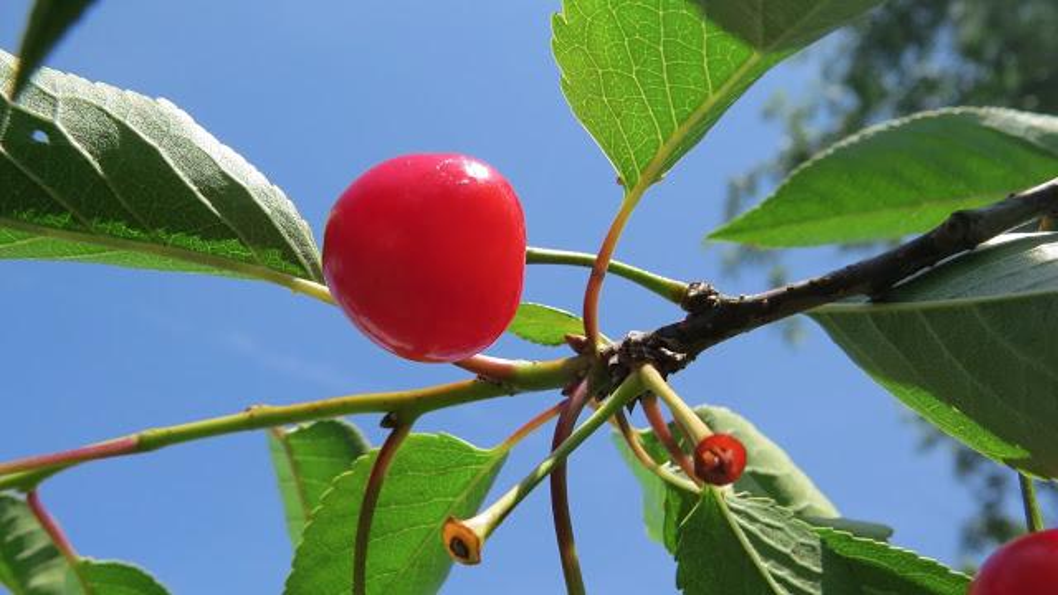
[request] Estimate the distance between the camera and the sunlit leaf at (311, 465).
[reply] About 24.1 centimeters.
[request] Does the green leaf at (752, 480) fall at a range of less than 40 centimeters from the camera? Return a boolean.
[reply] True
[request] At what distance from the camera does the red cherry at (428, 255) appear?
[reply] About 16.5 centimeters.
[request] How far away from the viewer does point (481, 470) sit?
[reply] About 19.4 centimeters.
[request] What is the distance between the camera and point (2, 225)?
[reply] About 17.7 centimeters.
